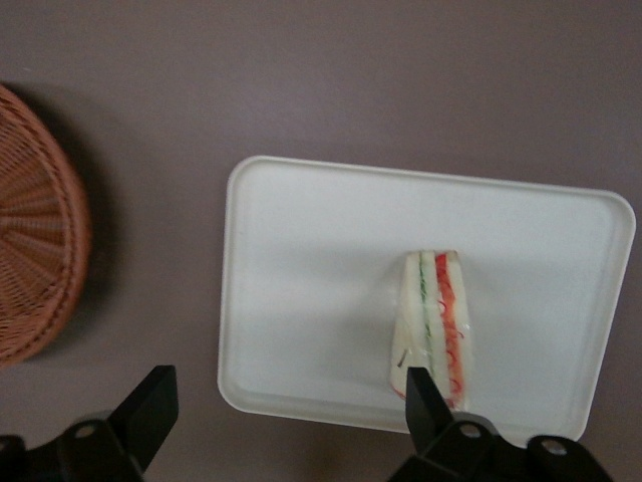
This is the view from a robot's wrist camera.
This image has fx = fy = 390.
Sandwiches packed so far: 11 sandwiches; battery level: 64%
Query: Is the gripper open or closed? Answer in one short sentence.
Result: The gripper is open.
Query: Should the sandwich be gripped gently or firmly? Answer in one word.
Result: Gently
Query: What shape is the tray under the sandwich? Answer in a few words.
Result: Rectangle with rounded corners
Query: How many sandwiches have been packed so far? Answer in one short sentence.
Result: 11 sandwiches have been packed so far.
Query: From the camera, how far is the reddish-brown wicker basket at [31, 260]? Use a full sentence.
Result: By my estimate, the reddish-brown wicker basket at [31, 260] is 39.1 cm from the camera.
